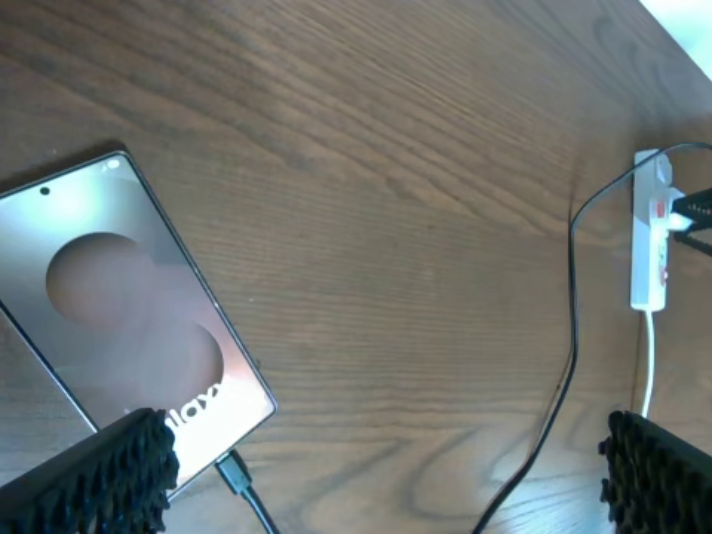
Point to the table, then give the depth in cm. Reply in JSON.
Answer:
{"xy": [427, 297], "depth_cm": 37.4}

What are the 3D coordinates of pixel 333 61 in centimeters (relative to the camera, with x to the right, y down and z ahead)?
(-1.5, -13.7, 32.3)

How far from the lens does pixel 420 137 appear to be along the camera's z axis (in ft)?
1.214

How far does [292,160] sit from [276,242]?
0.052m

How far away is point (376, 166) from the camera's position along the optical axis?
34.4 centimetres

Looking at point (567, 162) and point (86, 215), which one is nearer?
point (86, 215)

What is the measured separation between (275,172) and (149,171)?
2.79 inches

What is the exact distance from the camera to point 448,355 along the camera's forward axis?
388mm

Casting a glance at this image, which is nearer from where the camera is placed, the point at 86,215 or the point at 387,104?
the point at 86,215

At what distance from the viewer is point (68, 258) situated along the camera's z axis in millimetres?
228

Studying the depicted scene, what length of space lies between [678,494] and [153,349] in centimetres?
23.4

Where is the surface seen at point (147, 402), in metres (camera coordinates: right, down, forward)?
(-0.102, 0.067, 0.248)

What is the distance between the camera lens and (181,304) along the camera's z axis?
25.6cm

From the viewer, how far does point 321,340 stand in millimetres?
317

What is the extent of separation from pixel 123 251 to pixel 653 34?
74.7cm

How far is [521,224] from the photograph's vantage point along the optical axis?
0.449m

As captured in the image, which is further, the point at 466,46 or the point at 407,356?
the point at 466,46

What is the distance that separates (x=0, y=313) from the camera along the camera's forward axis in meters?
0.222
